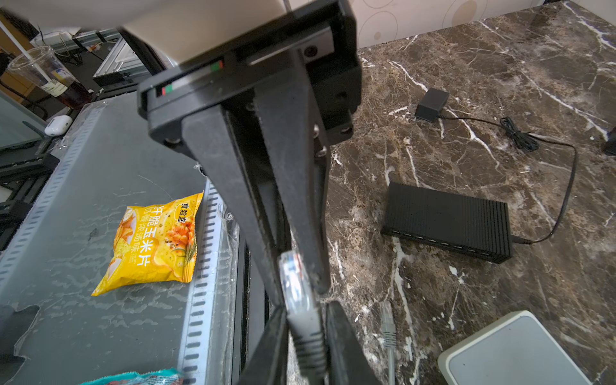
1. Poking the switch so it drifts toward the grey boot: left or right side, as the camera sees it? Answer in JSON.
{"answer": "right"}
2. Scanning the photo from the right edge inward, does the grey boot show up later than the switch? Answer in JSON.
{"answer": "yes"}
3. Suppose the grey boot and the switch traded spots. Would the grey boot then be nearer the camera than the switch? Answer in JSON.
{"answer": "no"}
